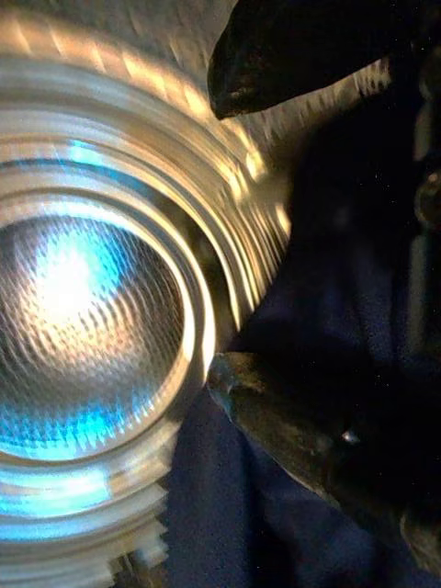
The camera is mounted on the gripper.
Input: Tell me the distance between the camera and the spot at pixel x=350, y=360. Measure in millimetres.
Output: 86 mm.
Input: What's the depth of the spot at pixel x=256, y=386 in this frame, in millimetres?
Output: 71 mm.
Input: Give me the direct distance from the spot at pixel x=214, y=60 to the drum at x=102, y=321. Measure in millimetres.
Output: 404 mm.
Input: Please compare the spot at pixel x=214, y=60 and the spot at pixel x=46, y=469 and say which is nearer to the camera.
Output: The spot at pixel x=214, y=60.
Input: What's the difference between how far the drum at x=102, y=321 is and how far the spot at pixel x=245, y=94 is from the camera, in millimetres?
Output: 369 mm.
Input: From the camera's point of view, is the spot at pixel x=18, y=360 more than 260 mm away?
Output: Yes.
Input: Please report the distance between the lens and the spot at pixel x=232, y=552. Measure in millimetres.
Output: 90 mm.
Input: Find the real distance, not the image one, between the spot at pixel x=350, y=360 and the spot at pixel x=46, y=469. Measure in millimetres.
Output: 462 mm.
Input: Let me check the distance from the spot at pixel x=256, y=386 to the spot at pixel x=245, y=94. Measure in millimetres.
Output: 63 mm.
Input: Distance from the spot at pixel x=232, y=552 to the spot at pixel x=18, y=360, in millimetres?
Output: 408 mm.
